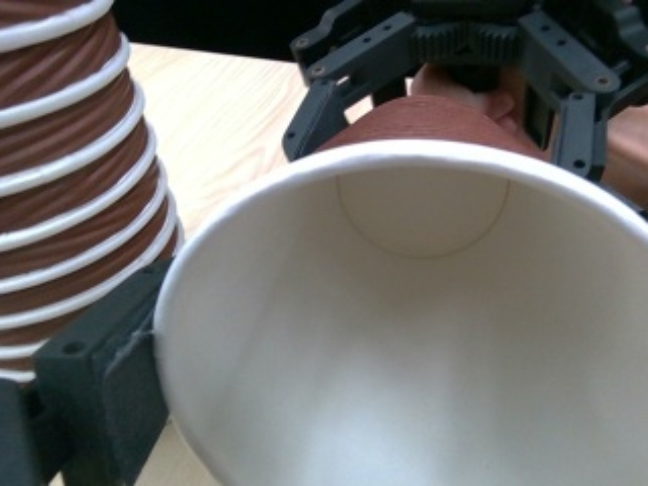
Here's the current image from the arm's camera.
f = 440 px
Looking through the camera, the cup at (x=432, y=335) is about 9.4 cm away.
Looking through the camera, pixel (x=296, y=434) is about 7.8 cm away.
Looking through the camera, pixel (x=365, y=369) is about 9.0 cm away.
Looking through the camera, pixel (x=406, y=29) is about 16.8 cm away.
Looking through the camera, pixel (x=426, y=399) is about 8.6 cm away.
Looking through the camera, pixel (x=310, y=106) is about 15.7 cm away.
Measured point to point, pixel (x=296, y=434) and the cup at (x=432, y=335) are 3.5 cm apart.
